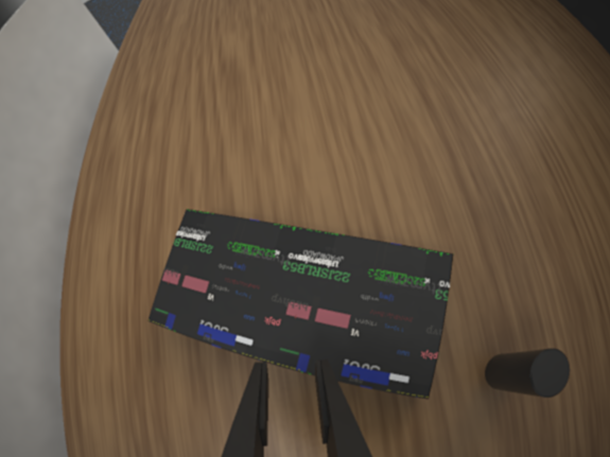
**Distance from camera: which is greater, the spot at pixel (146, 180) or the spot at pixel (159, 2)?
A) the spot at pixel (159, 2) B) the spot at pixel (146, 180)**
A) the spot at pixel (159, 2)

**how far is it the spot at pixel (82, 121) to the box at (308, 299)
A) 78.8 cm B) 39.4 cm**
A) 78.8 cm

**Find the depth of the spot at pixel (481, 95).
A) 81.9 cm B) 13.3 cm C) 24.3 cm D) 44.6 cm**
C) 24.3 cm

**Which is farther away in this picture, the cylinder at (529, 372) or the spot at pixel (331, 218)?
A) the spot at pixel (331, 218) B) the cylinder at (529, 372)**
A) the spot at pixel (331, 218)

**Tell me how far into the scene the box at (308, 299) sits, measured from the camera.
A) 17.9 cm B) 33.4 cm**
A) 17.9 cm

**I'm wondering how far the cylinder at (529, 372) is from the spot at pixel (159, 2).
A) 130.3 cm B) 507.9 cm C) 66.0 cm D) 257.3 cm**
C) 66.0 cm

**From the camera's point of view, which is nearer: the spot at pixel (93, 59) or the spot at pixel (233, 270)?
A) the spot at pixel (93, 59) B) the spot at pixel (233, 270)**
B) the spot at pixel (233, 270)

